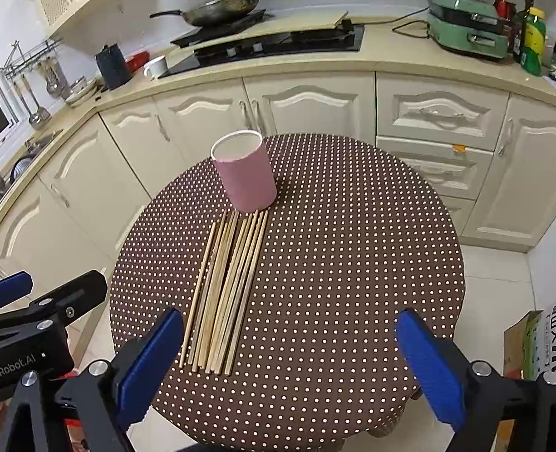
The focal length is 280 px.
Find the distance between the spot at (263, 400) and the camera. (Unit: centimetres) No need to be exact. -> The spot at (263, 400) has a depth from the camera of 26 centimetres.
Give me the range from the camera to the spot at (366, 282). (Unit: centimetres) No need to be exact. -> The camera sees the spot at (366, 282) at a depth of 33 centimetres.
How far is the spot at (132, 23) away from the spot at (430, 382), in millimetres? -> The direct distance between the spot at (132, 23) and the spot at (430, 382) works out to 1887 millimetres.
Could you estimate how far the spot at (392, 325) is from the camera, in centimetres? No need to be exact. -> The spot at (392, 325) has a depth from the camera of 29 centimetres.
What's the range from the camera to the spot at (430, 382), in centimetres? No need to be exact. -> The distance between the lens and the spot at (430, 382) is 7 centimetres.
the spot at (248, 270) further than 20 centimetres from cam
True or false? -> true
